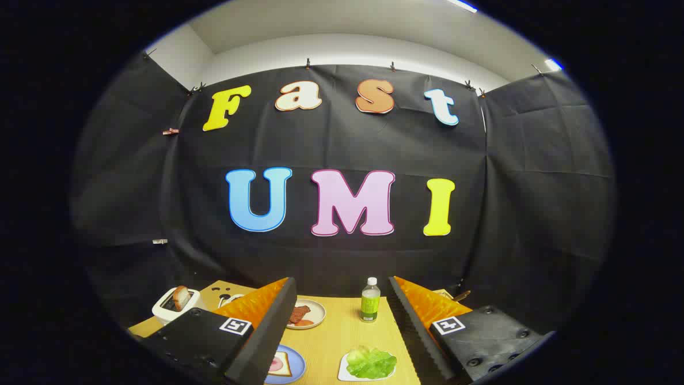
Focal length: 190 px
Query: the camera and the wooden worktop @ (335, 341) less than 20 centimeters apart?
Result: no
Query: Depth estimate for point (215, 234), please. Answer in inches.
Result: 30.9 inches from the camera.
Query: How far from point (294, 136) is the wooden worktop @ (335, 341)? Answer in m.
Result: It comes to 0.931 meters.
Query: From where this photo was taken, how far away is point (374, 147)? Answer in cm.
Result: 81.3 centimeters.
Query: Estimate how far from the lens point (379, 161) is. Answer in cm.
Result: Roughly 80.9 centimeters from the viewpoint.
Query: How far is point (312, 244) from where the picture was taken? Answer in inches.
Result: 30.7 inches.
